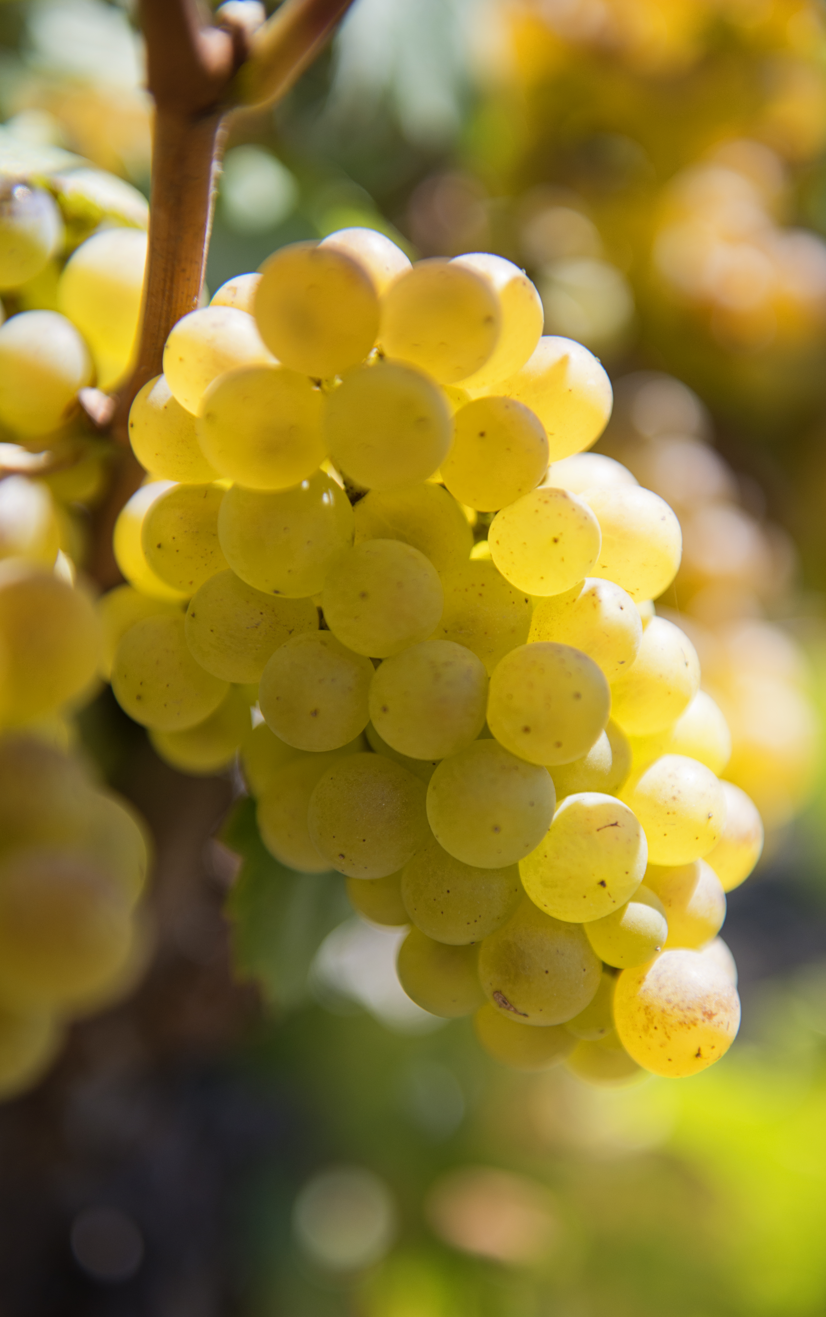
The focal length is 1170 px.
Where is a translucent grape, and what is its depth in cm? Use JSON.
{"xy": [316, 308], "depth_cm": 13.1}
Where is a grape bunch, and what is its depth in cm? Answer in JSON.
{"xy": [441, 644], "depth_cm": 14.3}
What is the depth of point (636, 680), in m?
0.153
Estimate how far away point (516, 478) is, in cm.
14.6
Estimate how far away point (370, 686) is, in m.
0.148
